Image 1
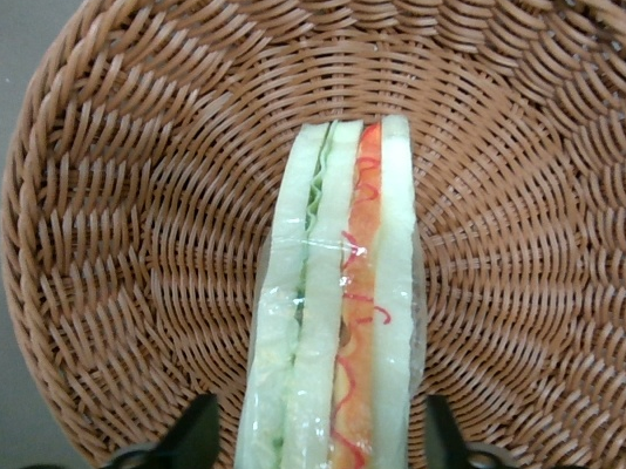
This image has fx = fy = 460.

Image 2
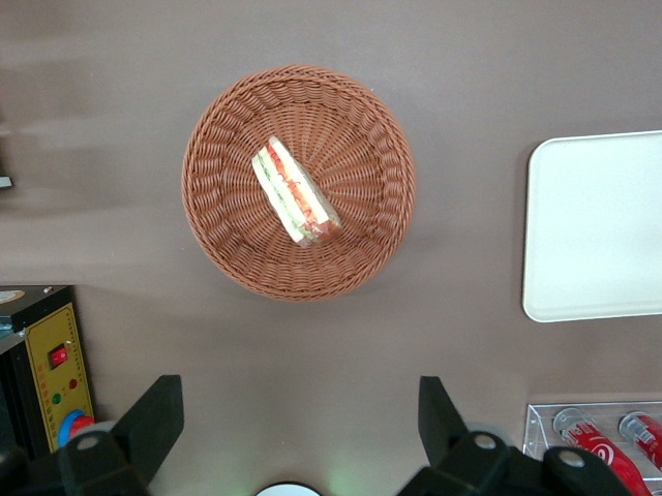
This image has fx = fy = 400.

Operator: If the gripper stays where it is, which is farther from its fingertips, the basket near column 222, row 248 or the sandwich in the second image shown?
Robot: the basket
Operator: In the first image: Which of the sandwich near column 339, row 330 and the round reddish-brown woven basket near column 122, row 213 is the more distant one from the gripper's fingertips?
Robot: the round reddish-brown woven basket
